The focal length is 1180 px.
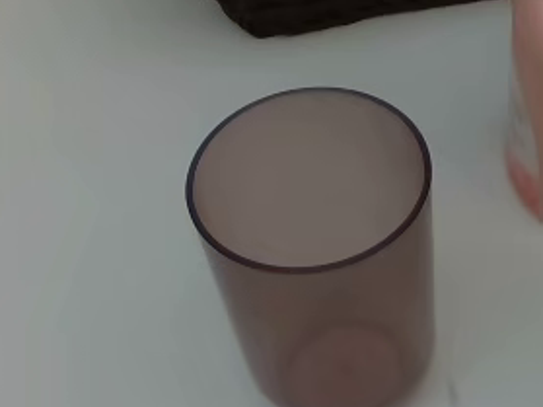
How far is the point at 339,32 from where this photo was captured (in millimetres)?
530

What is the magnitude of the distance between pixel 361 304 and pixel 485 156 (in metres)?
0.16

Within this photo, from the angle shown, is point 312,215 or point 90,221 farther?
point 90,221

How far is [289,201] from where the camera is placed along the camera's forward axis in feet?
1.27

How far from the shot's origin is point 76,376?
0.43m

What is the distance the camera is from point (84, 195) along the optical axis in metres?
0.48

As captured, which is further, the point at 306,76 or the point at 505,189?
the point at 306,76

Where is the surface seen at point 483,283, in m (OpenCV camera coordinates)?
(0.079, 0.030, 0.438)

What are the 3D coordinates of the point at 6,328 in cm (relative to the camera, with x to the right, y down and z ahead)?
(-9.8, 4.6, 44.6)

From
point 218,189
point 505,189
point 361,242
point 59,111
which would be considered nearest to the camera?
point 218,189

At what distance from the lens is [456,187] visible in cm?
46.8

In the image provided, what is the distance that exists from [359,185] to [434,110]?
0.13m

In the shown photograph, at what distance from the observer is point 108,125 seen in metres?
0.51

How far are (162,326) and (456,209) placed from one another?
12.3 cm

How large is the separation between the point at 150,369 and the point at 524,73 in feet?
0.55

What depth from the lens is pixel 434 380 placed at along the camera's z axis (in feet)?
1.36

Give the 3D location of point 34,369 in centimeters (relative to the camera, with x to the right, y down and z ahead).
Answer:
(-8.6, 6.0, 43.3)

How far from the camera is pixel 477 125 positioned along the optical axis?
0.49 metres

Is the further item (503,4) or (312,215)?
(503,4)

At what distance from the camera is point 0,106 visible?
1.703ft

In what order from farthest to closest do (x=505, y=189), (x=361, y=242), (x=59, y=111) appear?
1. (x=59, y=111)
2. (x=505, y=189)
3. (x=361, y=242)

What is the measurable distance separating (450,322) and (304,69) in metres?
0.14

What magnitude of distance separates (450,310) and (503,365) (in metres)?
0.03
